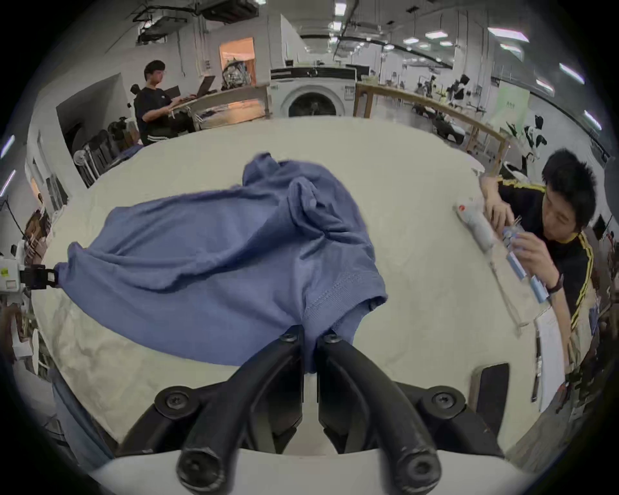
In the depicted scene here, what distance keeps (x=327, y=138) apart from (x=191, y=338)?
61.6 cm

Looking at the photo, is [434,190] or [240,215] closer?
[240,215]

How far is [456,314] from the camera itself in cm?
18.9

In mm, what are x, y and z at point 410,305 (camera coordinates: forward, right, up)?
(204, 129, -74)

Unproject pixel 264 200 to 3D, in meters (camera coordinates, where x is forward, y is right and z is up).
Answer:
(0.307, -0.079, 0.083)

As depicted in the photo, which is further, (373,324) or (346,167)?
(346,167)

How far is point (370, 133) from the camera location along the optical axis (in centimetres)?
58.2

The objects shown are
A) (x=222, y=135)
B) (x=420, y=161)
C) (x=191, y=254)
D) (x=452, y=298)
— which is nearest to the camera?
(x=452, y=298)

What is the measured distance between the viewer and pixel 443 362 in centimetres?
15.5

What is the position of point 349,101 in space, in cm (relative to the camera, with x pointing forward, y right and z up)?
(100.1, 28.2, 102.7)

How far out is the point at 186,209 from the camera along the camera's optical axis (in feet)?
1.00

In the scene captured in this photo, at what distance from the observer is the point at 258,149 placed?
480 mm

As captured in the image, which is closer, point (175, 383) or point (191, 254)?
point (175, 383)

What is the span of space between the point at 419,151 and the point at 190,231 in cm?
71.1

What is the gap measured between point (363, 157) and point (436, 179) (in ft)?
0.68

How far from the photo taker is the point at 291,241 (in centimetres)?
24.4

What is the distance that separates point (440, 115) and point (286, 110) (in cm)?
371.7

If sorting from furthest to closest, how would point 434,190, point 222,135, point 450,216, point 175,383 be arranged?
point 222,135
point 434,190
point 450,216
point 175,383

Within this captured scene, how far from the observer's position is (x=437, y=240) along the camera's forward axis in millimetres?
267

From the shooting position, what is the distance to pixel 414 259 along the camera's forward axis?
245 mm

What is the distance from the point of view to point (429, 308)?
199mm

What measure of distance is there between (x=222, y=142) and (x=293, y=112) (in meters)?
0.85

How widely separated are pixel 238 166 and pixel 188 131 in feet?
6.11
